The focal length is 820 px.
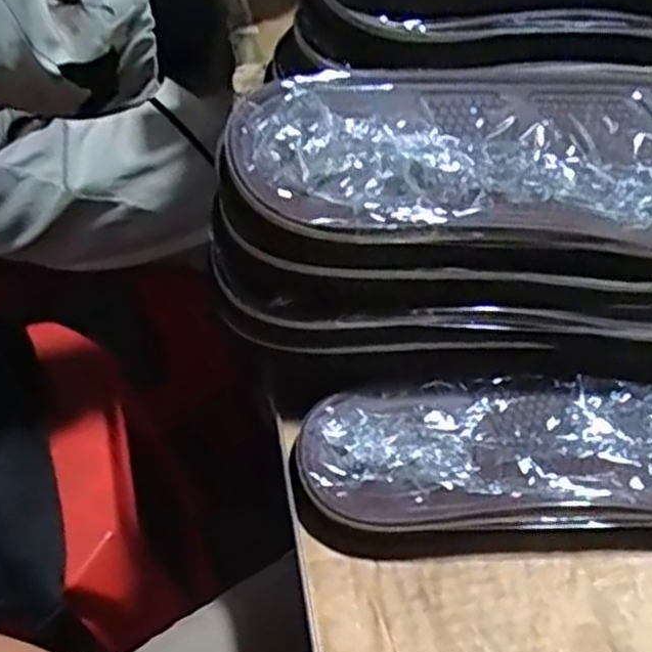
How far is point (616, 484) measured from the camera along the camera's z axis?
0.33 meters

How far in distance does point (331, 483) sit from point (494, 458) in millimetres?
71

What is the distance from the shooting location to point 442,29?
35.7 cm

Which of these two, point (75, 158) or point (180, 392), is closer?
point (75, 158)

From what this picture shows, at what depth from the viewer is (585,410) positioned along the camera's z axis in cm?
34.8

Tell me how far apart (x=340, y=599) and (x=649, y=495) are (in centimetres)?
13.6

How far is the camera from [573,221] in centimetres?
32.7

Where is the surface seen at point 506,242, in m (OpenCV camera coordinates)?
(0.071, -0.033, 0.322)

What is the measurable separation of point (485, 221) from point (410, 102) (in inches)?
2.42

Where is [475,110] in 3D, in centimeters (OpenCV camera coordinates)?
(6.3, -9.0, 35.1)

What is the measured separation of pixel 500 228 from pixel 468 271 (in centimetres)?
2.3

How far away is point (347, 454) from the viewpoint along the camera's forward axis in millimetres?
343

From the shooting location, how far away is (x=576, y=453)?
1.111 ft

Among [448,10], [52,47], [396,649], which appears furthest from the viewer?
[52,47]

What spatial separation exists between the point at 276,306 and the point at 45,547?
1.347 feet

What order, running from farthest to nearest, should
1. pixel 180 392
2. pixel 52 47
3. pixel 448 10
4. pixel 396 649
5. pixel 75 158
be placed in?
1. pixel 180 392
2. pixel 75 158
3. pixel 52 47
4. pixel 448 10
5. pixel 396 649

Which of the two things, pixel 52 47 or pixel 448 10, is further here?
pixel 52 47

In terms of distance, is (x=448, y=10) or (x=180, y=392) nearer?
(x=448, y=10)

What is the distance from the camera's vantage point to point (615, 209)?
337 millimetres

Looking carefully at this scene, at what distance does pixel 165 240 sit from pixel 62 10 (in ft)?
0.97

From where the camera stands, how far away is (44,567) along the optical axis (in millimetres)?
644

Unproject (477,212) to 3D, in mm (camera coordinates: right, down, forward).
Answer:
(58, -43, 315)

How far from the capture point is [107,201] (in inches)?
27.98
